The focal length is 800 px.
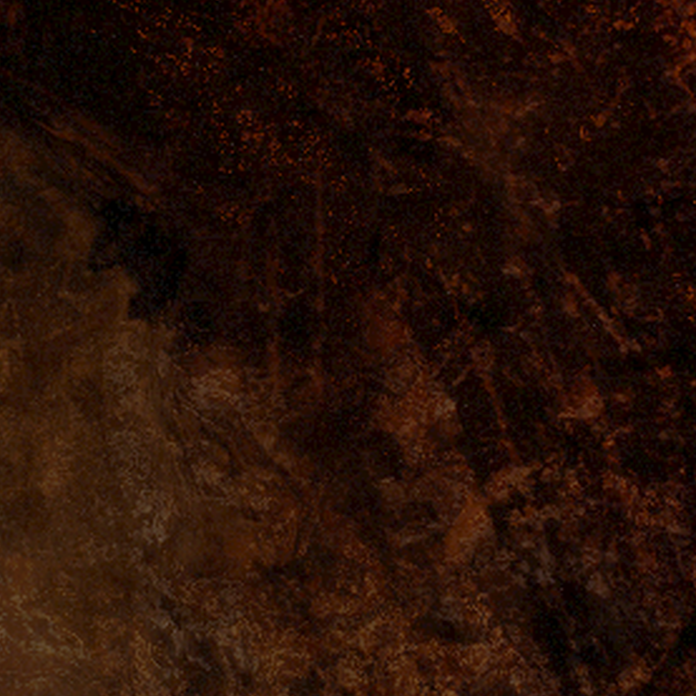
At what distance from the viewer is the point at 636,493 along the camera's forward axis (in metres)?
1.83

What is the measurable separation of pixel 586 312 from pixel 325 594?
3.20 feet

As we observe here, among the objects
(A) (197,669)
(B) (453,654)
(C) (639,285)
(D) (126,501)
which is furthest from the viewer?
(D) (126,501)

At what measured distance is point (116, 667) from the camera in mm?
2614

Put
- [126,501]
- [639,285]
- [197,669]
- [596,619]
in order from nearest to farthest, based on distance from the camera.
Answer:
[639,285] < [596,619] < [197,669] < [126,501]

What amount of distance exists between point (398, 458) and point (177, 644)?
0.86 metres

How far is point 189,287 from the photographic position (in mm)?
2099

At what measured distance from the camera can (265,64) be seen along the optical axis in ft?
6.21

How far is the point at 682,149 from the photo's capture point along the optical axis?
1691mm

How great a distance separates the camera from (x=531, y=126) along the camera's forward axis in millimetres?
1870

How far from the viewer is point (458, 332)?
2.04 metres

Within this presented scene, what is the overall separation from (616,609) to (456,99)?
49.0 inches

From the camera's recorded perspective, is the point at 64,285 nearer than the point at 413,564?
No

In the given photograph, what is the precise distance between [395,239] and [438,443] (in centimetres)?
53

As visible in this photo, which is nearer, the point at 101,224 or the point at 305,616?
the point at 305,616

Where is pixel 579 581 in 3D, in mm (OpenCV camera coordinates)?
(537, 520, 1931)

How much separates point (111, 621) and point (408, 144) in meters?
1.71

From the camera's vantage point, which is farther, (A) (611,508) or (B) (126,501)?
(B) (126,501)

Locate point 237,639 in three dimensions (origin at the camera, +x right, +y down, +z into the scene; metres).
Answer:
(-0.28, 0.74, 2.26)

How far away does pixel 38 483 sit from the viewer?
2667 mm

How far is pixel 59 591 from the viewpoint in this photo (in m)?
2.67

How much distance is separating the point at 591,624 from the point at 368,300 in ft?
3.00

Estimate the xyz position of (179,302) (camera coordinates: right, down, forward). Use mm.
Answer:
(-440, -134, 2154)
